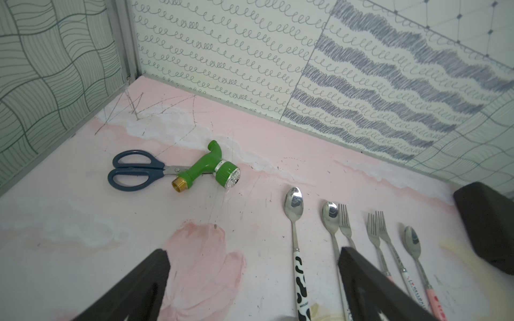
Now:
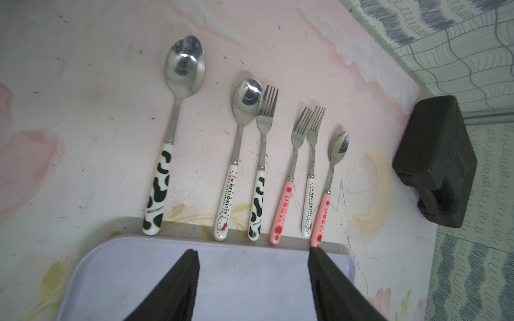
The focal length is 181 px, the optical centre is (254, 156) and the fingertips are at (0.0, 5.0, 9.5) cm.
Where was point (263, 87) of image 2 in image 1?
[335, 205]
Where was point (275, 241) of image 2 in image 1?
out of view
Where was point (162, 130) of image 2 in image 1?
[290, 244]
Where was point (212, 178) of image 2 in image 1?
[329, 278]
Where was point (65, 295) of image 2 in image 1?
out of view
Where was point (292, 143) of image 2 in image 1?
[372, 242]
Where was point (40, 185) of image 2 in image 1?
[237, 289]
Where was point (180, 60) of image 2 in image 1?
[293, 198]
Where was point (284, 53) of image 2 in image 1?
[338, 184]
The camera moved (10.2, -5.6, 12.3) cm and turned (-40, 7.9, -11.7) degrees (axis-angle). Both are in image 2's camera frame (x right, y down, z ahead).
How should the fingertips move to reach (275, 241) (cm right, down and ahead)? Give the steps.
In image 1: out of view, so can't triangulate
Estimated depth: about 24.0 cm
Right of the camera: about 2.9 cm
Down from the camera: about 10.6 cm
From the fingertips = (right, down, depth) - fingertips = (2.9, 10.6, 24.0) - (0.0, 5.0, 9.5) = (2.9, 5.6, 14.5) cm
Between the fingers? no
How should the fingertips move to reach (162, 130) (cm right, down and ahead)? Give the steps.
In image 1: (290, 244)
Lens distortion: small
With the camera's turn undone = (290, 244) rotated by (40, -7.9, 11.7) degrees = (258, 113)
Disparity in x = 258 - 162 = 96 px
Pixels from centre = 258 - 254 = 4 px
Depth = (focal length * move right - pixels from centre * move ahead) / disparity = (181 * 10.2 - 4 * 12.3) / 96 = (1846.2 - 49.2) / 96 = 1797 / 96 = 18.7 cm
Right of the camera: about -9.4 cm
Down from the camera: about -2.5 cm
From the fingertips = (right, down, depth) - fingertips = (-9.4, -2.5, 18.7) - (0.0, 5.0, 9.5) = (-9.4, -7.5, 9.2) cm
Between the fingers? no
